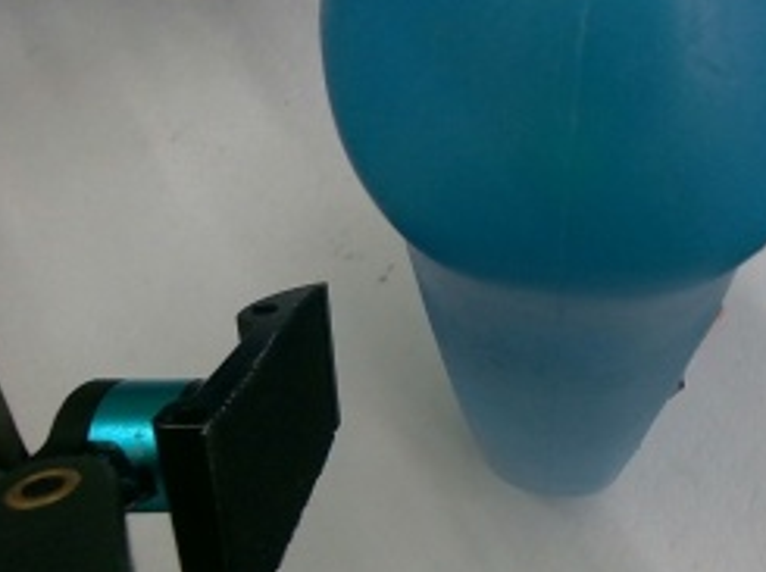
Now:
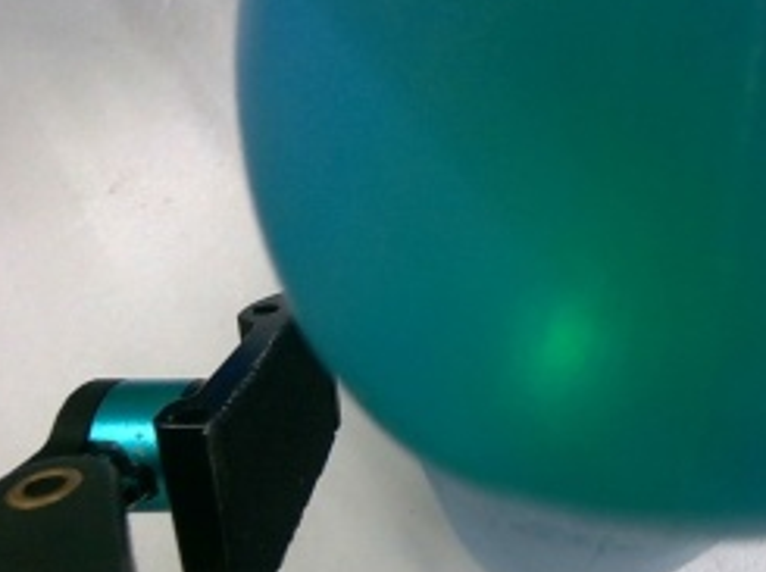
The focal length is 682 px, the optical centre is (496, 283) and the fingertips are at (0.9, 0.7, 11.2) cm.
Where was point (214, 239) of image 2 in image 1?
[263, 183]
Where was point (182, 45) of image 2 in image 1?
[237, 9]
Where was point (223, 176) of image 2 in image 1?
[268, 128]
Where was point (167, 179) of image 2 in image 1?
[221, 130]
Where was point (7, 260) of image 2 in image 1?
[85, 196]
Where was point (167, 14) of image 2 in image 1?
out of view
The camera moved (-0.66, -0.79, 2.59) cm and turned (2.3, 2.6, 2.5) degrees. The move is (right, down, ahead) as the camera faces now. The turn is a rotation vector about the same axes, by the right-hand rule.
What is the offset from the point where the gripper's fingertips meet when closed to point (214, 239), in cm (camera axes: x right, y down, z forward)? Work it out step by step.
Match in image 1: (263, 183)
Lens distortion: small, but the parallax is too slight for a reliable depth
Depth by eye ≈ 21.7 cm
Right of the camera = (x - centre x) × depth / focal length = (214 - 496) × 21.7 / 682 = -9.0 cm
Down from the camera = (y - centre y) × depth / focal length = (239 - 283) × 21.7 / 682 = -1.4 cm
From the fingertips = (right, down, depth) - fingertips = (-9.0, -1.4, 21.7) - (0.9, 0.7, 11.2) = (-9.9, -2.1, 10.5) cm
Between the fingers? no
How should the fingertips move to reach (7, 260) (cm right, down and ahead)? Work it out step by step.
Match in image 1: (85, 196)
Lens distortion: small
Without the rotation = (85, 196) rotated by (-2.3, -2.6, -2.5) degrees = (40, 241)
Disparity in x = 40 - 7 = 33 px
Pixels from centre = 40 - 496 = -456 px
Depth = (focal length × move right - pixels from centre × move ahead) / disparity = (682 × (-0.66) - (-456) × 2.59) / 33 = (-450.12 - (-1181.04)) / 33 = 730.92 / 33 = 22.1 cm
Right of the camera ≈ -16.0 cm
Down from the camera ≈ -0.7 cm
From the fingertips = (right, down, depth) - fingertips = (-16.0, -0.7, 22.1) - (0.9, 0.7, 11.2) = (-16.9, -1.4, 10.9) cm
Between the fingers? no
